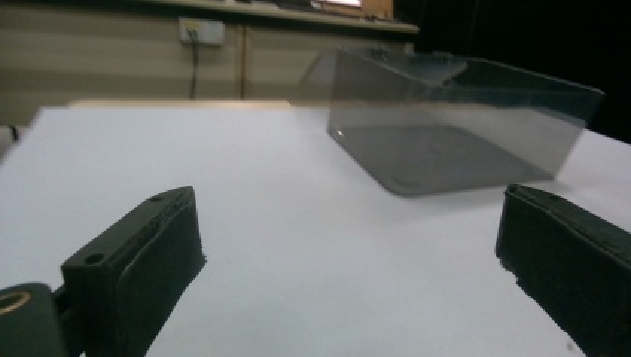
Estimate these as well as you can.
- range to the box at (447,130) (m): 0.259
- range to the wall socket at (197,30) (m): 1.279
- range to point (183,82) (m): 1.369
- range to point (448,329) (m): 0.171
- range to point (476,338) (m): 0.168
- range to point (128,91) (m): 1.306
